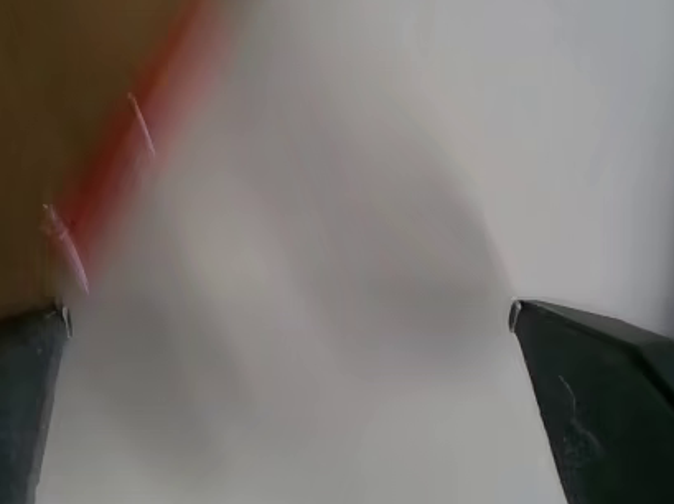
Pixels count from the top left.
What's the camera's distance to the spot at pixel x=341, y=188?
~11.9 cm.

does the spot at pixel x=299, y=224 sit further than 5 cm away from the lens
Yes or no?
Yes.

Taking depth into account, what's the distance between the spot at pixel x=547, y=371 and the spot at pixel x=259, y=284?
~4.9 cm.

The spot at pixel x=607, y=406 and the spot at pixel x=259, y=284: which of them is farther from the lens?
The spot at pixel x=259, y=284.

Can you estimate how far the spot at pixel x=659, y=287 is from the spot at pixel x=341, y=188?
~6.3 cm.

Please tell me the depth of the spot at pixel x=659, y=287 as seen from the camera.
~12.9 cm.

